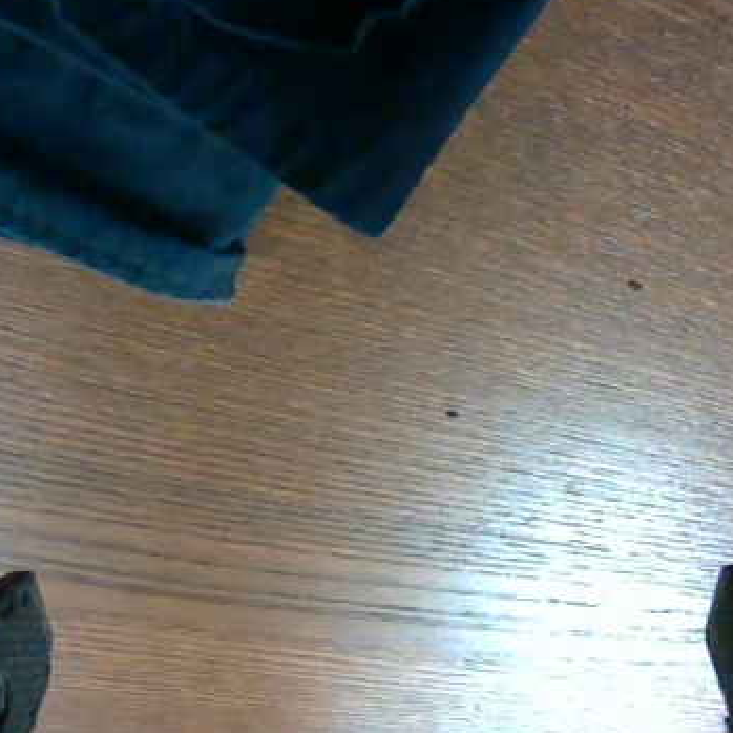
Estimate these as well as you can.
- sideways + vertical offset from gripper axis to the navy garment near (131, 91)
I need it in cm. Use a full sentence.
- Aligning the claw with the navy garment near (131, 91) in the end effector's frame takes 4 cm left and 6 cm up.
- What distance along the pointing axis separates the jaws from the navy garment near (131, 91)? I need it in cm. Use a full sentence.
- The gripper's remaining advance to be level with the navy garment near (131, 91) is 3 cm.
